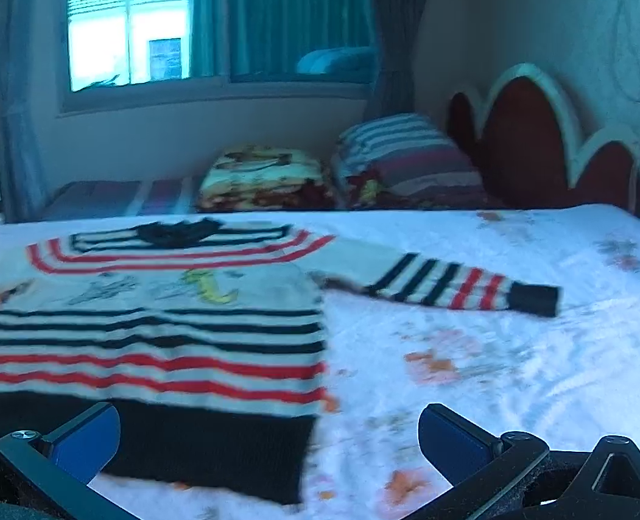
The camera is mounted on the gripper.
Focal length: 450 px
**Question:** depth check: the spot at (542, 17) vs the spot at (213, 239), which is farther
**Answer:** The spot at (542, 17)

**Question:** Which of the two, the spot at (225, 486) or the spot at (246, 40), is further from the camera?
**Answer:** The spot at (246, 40)

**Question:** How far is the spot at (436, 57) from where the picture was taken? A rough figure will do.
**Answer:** ~2.1 metres

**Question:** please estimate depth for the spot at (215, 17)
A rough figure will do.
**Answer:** ~1.9 metres

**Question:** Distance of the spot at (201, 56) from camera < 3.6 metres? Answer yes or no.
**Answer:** Yes

